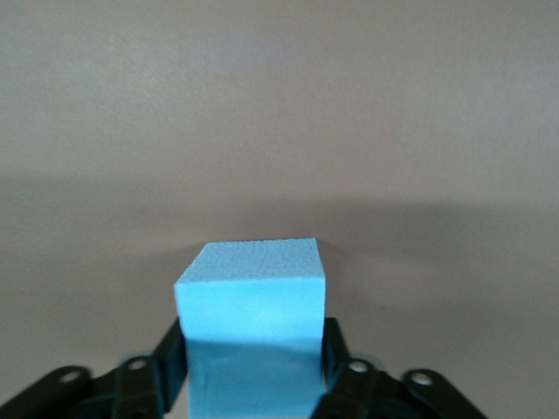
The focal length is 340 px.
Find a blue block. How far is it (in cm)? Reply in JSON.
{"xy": [249, 296], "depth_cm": 12.9}
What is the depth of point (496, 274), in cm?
18.7
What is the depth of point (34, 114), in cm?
17.6
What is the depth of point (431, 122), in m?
0.17
